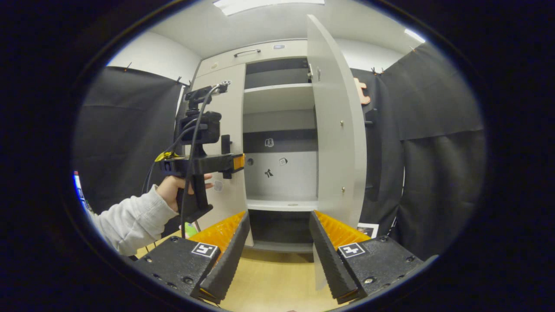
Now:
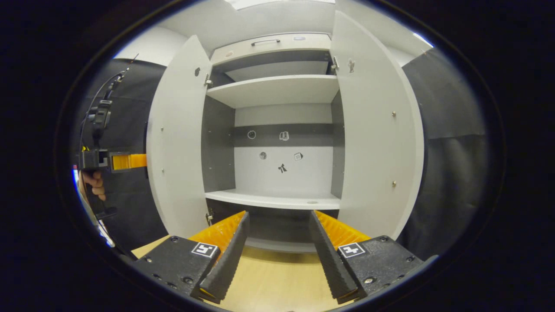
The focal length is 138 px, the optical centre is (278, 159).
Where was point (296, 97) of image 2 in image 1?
[278, 105]
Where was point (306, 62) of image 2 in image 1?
[287, 70]
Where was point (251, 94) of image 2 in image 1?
hidden
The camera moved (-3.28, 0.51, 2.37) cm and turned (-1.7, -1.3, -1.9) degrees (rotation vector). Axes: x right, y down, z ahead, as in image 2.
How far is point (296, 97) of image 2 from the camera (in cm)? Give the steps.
Match in image 1: (278, 105)
Lens distortion: too large to triangulate
Depth: about 32.8 cm
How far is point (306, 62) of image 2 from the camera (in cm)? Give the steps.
Match in image 1: (287, 70)
Lens distortion: too large to triangulate
Depth: about 27.0 cm
